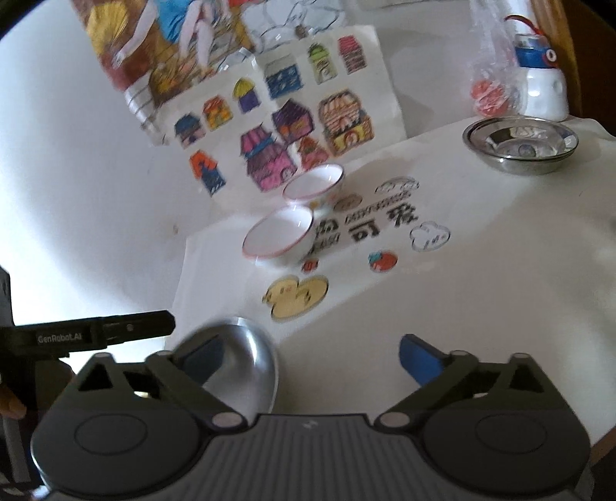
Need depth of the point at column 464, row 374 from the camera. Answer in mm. 72 millimetres
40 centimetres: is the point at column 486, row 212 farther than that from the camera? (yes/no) no
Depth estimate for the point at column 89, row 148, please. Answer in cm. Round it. 37 centimetres
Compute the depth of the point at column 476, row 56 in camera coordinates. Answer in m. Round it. 0.32 metres
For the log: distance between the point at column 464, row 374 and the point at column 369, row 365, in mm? 136 millimetres
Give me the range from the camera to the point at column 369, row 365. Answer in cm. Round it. 20 centimetres
